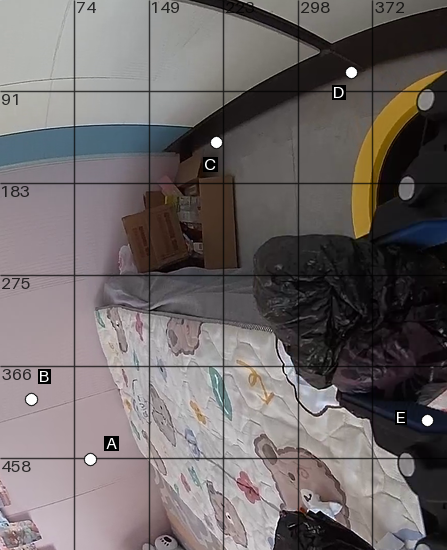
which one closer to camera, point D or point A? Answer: point D
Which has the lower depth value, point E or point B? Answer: point E
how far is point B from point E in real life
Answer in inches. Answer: 68.1 in
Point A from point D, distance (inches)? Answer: 84.3 in
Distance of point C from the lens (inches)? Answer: 59.1 in
